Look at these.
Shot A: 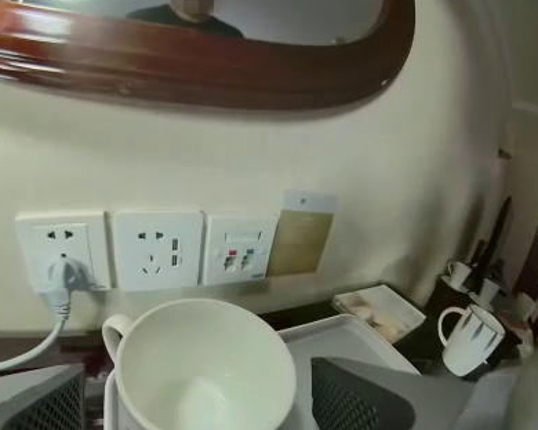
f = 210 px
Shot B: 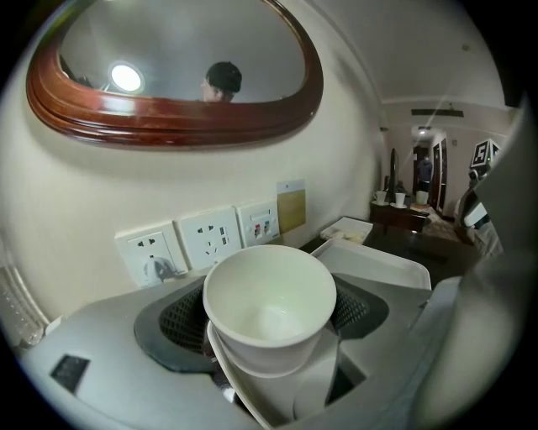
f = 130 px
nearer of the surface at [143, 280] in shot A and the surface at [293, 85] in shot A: surface at [143, 280] in shot A
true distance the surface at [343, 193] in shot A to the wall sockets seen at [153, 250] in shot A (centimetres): 27
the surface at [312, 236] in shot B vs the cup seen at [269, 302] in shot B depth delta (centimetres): 26
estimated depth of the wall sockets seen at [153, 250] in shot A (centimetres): 18
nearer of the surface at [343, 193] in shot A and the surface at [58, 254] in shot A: surface at [58, 254] in shot A
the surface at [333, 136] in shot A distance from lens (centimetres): 29
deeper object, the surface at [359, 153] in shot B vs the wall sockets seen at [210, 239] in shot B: surface at [359, 153] in shot B
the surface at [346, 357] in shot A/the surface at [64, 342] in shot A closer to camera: surface at [64, 342] in shot A
